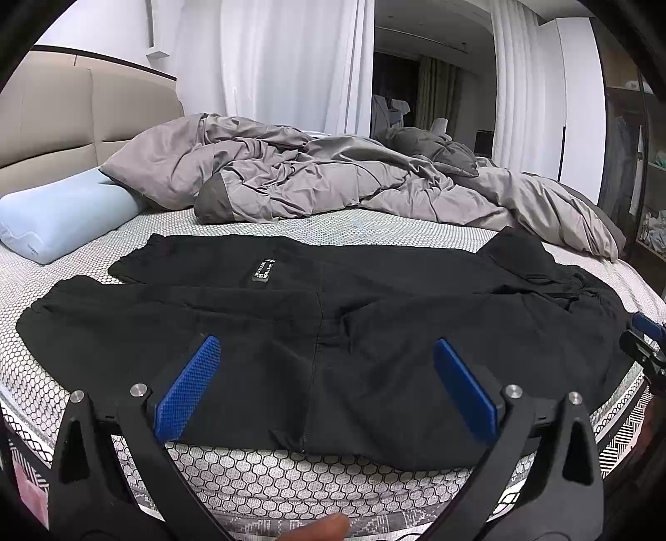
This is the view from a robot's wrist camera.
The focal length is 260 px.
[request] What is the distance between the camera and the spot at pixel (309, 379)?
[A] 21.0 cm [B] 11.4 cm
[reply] A
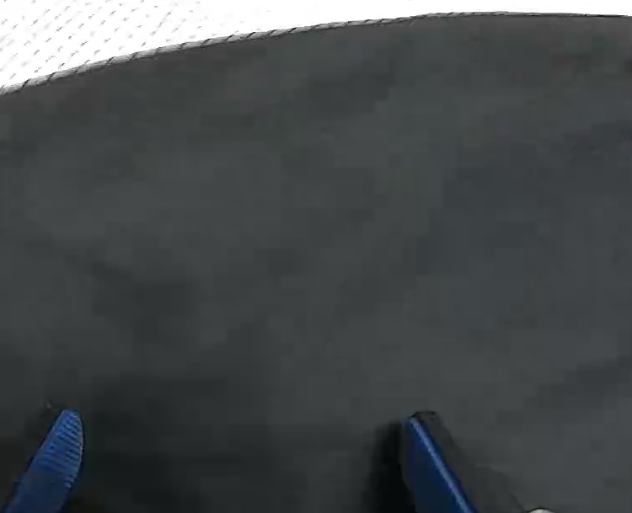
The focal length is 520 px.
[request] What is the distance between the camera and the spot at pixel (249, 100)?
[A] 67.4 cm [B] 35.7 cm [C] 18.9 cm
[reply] C
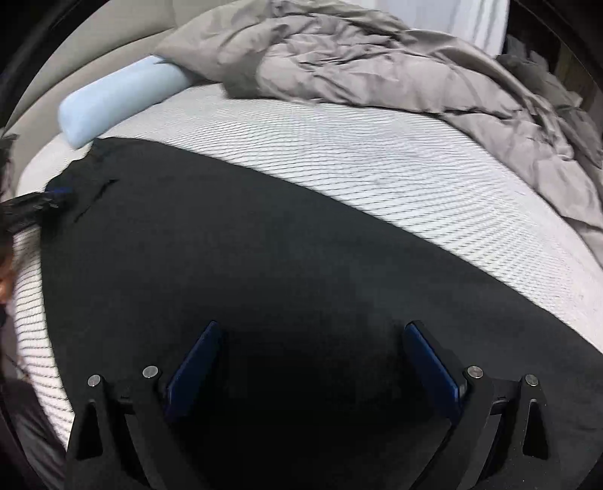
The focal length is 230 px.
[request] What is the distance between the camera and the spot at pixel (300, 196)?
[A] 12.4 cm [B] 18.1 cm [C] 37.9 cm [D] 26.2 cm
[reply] B
